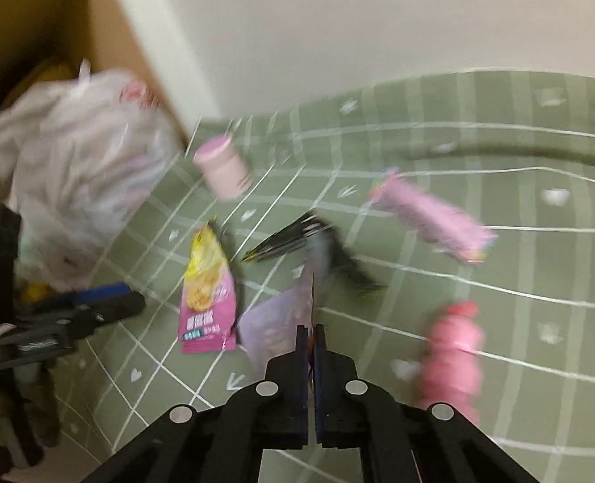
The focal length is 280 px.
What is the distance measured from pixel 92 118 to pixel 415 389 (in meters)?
0.415

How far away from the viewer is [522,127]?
14.2 centimetres

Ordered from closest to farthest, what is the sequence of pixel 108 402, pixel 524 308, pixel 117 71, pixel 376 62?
pixel 524 308 < pixel 108 402 < pixel 376 62 < pixel 117 71

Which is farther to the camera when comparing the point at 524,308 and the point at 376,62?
the point at 376,62

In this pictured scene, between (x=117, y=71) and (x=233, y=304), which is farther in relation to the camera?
(x=117, y=71)

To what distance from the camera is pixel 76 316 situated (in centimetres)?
12.3

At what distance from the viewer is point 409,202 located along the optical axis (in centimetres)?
20.9

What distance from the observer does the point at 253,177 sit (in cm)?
34.7

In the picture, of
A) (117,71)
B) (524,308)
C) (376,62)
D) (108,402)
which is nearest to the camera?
(524,308)

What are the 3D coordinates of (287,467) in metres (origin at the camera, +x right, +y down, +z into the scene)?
(-0.007, 0.127, 0.118)

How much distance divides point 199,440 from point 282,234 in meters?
0.176

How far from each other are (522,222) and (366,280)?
130 millimetres

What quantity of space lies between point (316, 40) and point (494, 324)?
11.69 inches

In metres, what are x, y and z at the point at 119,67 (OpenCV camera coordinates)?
(-0.255, -0.256, 0.275)

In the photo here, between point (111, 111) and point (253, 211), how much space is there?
231 mm

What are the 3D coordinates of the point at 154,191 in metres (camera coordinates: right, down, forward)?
(-0.182, -0.067, 0.315)

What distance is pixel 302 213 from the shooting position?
0.874ft

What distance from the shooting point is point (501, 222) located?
0.167 metres

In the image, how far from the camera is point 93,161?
244mm

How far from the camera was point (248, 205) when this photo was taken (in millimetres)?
308

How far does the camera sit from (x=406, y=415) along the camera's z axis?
6.4 cm

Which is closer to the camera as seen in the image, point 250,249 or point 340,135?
point 250,249

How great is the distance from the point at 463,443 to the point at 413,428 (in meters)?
0.016
